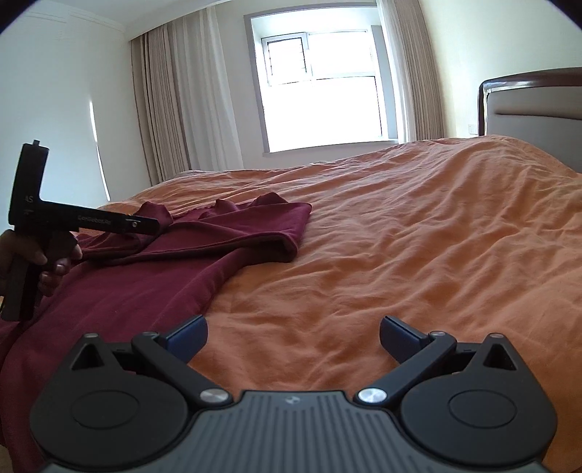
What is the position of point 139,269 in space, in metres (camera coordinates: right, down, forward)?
(-0.205, 0.020, 0.319)

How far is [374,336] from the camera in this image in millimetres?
159

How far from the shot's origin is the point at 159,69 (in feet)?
7.098

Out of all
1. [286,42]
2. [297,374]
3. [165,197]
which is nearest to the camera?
[297,374]

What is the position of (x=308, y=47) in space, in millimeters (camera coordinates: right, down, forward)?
(188, -2573, 2645)

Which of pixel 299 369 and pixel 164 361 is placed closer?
pixel 164 361

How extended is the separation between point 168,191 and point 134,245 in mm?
388

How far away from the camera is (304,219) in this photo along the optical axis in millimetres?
371

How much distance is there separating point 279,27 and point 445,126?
87.18 inches

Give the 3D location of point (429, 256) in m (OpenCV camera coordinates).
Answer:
(0.137, 0.002, 0.248)

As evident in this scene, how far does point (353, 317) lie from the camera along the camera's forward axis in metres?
0.185

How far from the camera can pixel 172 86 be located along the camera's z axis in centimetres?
227.0

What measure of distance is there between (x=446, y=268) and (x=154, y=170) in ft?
10.185

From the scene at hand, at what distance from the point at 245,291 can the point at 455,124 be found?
2.633m

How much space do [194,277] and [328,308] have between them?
0.477 ft

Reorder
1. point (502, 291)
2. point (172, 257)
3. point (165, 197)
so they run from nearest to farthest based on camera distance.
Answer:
1. point (502, 291)
2. point (172, 257)
3. point (165, 197)

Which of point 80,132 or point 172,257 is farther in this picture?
point 80,132

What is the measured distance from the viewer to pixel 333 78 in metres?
2.785

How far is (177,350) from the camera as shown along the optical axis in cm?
9.7

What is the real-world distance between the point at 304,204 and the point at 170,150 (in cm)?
274.0

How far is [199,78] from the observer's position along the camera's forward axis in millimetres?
2256

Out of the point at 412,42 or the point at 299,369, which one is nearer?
the point at 299,369

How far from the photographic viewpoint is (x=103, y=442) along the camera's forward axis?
0.112 ft
